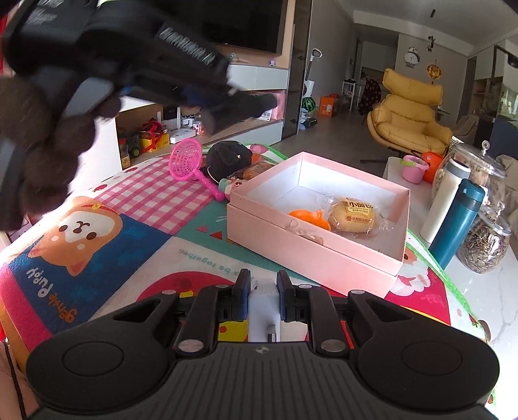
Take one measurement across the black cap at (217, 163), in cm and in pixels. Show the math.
Physical size ~ 9.0 cm
Edges: (202, 172), (246, 147)
Apparent size = sqrt((246 - 202)**2 + (172 - 147)**2) = 51 px
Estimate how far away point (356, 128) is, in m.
3.40
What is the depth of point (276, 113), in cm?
209.2
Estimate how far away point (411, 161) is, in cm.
82.3
